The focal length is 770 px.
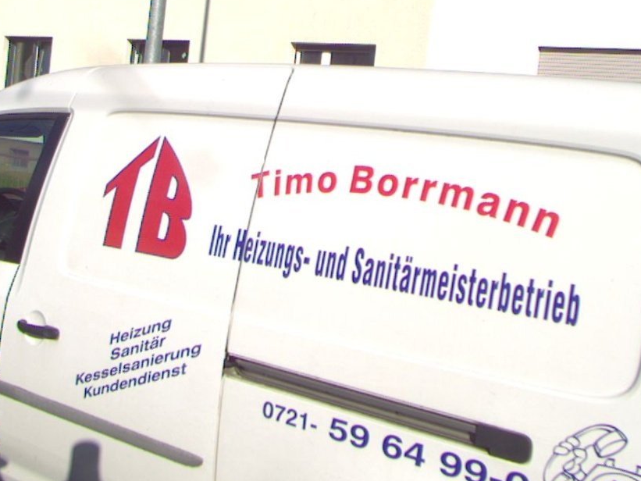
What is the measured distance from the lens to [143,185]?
2.39m

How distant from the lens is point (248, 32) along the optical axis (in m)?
13.9

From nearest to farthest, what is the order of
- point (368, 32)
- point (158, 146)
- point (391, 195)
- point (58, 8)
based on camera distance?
point (391, 195) < point (158, 146) < point (368, 32) < point (58, 8)

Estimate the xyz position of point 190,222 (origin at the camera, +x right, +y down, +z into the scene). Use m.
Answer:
(-0.39, -0.05, 2.29)

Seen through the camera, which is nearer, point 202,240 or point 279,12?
point 202,240

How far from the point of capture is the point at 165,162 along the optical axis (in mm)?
2380

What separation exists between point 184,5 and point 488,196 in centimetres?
1375

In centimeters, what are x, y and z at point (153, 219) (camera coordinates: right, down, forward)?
(-51, -6, 235)

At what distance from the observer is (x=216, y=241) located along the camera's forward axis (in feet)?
7.31

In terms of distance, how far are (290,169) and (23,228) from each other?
3.19 feet

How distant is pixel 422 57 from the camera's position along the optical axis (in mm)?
12180

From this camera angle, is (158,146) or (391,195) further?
(158,146)

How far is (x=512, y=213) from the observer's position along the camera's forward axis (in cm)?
189

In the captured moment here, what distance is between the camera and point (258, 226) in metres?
2.17

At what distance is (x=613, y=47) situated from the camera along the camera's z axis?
10.9 m

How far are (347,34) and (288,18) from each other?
128cm

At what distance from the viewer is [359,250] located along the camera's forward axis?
2020mm

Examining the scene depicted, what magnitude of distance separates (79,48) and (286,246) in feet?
50.5

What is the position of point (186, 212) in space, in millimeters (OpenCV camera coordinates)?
(-404, -81, 2301)

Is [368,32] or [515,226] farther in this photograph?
[368,32]

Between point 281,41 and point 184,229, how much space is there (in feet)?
38.4

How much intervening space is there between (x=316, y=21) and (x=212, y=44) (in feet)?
7.48

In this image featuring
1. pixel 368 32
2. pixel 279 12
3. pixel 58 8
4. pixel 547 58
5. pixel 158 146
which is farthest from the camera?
pixel 58 8
